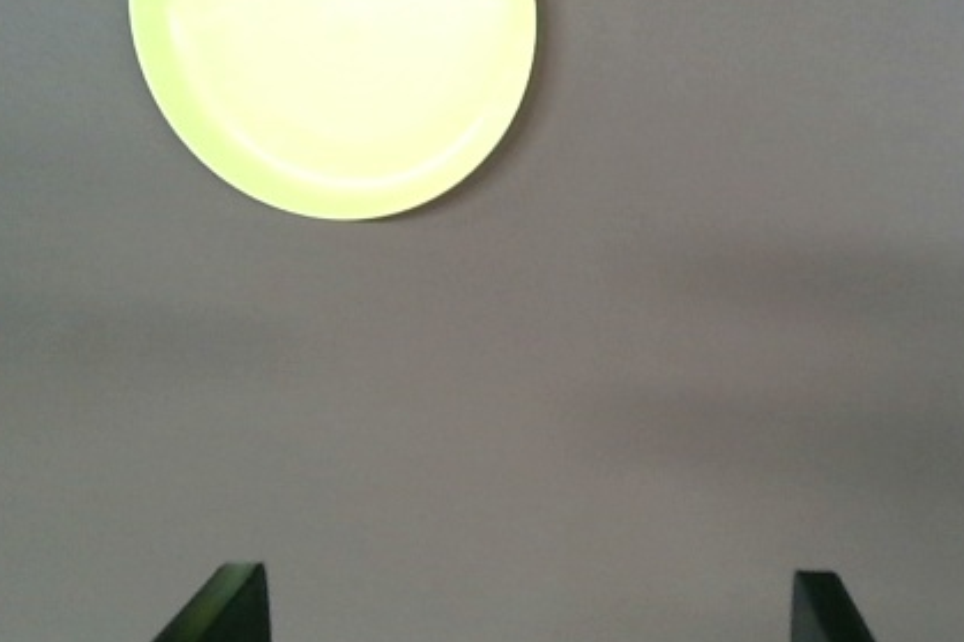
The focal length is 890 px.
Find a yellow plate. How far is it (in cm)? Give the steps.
Pixel: (334, 5)
Opposite edges: (129, 8), (534, 8)
Size in the image = 534 - 129 = 405 px
Actual size ≈ 18.6 cm
Distance from the camera = focal length * actual size / size in the image = 890 * 18.6 / 405 = 40.9 cm
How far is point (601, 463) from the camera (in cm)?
47.3
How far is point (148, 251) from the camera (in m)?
0.45
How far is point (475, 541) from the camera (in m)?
0.48
